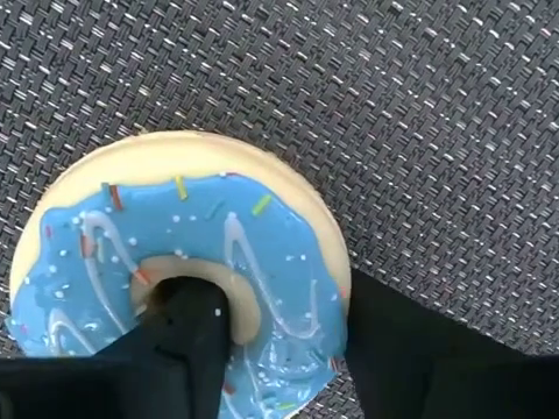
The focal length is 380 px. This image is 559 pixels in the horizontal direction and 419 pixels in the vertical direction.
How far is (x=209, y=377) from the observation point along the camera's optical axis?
2.89 inches

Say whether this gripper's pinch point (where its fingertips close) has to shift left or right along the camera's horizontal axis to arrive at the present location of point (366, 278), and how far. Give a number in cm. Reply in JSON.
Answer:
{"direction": "right", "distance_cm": 2.1}

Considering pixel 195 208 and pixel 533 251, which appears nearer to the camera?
pixel 195 208

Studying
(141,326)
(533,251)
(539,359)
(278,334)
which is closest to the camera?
(539,359)

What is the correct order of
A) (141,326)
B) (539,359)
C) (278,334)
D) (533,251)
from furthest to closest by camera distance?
1. (533,251)
2. (278,334)
3. (141,326)
4. (539,359)

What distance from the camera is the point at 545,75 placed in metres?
0.103

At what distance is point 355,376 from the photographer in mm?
91

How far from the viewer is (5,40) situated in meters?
0.088

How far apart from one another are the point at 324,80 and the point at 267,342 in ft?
0.215

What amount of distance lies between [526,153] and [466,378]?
0.078m

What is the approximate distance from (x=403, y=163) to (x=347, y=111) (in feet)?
0.070

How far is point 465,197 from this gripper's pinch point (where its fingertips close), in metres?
0.056

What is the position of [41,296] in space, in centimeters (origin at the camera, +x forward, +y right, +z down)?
(8.2, -5.5, 2.0)

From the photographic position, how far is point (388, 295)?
0.283 feet

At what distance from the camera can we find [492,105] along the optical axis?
0.342 feet

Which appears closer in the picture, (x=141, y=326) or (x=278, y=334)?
(x=141, y=326)

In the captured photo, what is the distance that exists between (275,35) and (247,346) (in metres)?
0.075

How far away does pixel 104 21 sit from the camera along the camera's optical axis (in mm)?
89

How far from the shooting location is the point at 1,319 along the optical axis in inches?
4.39

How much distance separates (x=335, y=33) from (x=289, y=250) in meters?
0.055

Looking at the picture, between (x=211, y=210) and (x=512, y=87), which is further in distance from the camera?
(x=512, y=87)

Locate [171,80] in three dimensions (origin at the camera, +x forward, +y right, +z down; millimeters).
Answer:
(95, -27, -33)

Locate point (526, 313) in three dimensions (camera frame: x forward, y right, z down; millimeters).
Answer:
(125, 76, 32)

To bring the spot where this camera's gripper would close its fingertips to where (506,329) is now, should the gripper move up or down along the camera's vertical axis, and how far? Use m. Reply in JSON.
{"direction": "down", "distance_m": 0.018}

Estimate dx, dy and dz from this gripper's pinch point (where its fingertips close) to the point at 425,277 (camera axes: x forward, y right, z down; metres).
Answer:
(0.009, 0.043, 0.001)

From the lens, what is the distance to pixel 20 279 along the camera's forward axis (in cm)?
8.3

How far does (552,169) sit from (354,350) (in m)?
0.075
